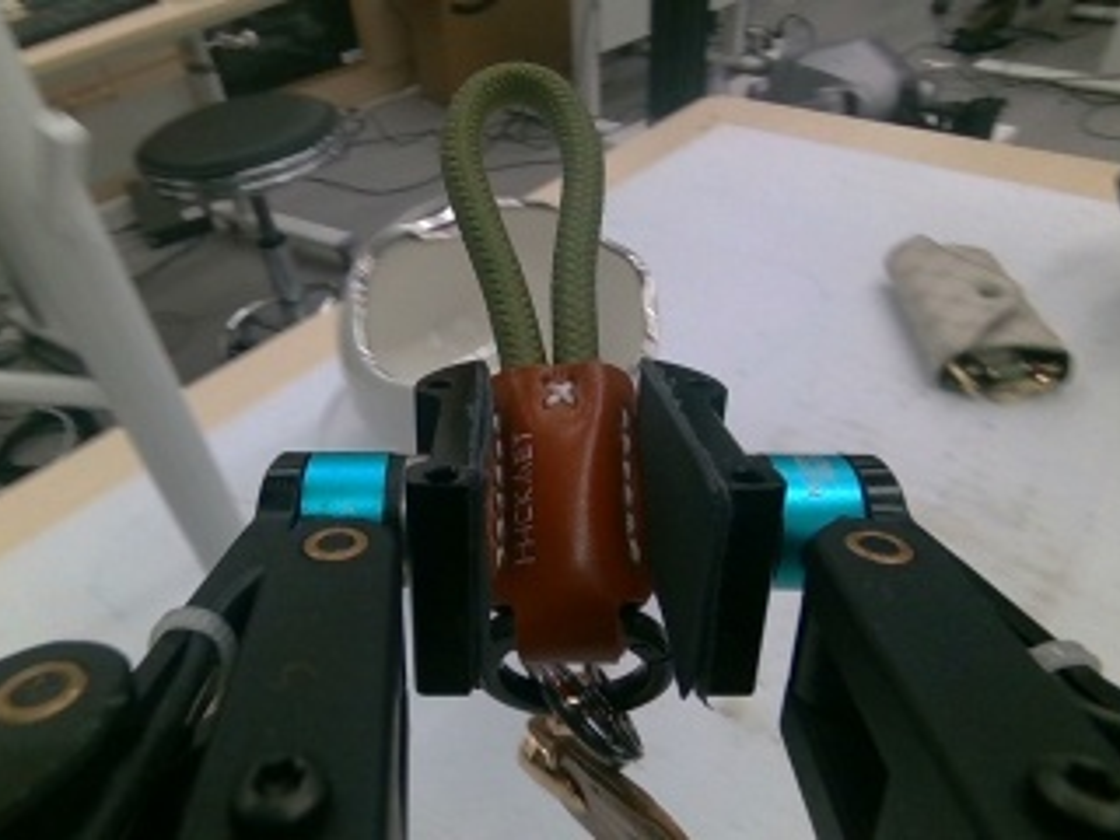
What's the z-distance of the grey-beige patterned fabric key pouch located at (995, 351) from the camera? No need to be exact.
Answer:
37 centimetres
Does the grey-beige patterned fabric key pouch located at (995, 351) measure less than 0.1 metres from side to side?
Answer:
yes
